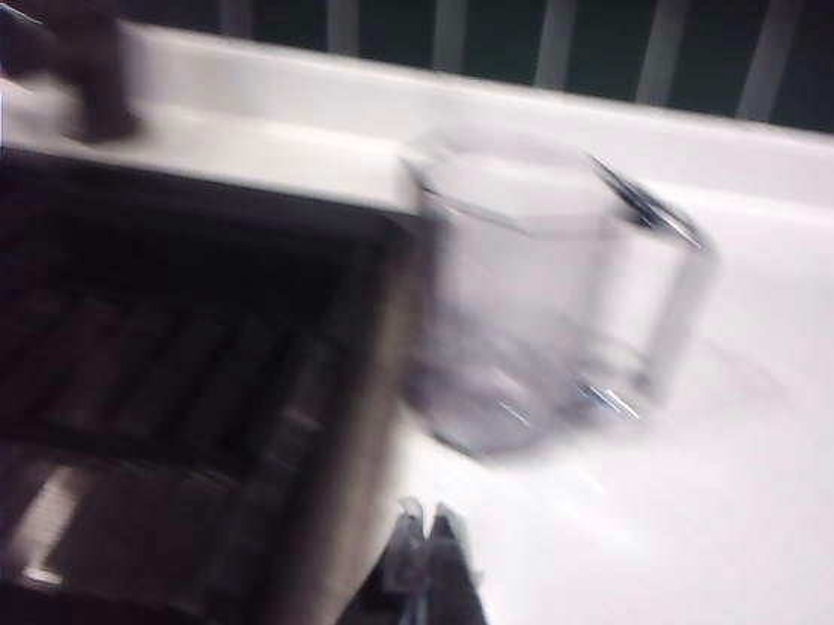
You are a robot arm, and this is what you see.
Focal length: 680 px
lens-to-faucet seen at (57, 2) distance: 0.388 m
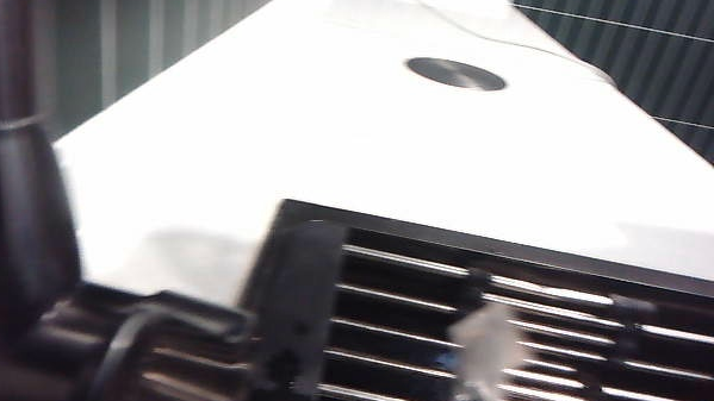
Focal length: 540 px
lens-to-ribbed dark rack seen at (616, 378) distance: 0.387 m
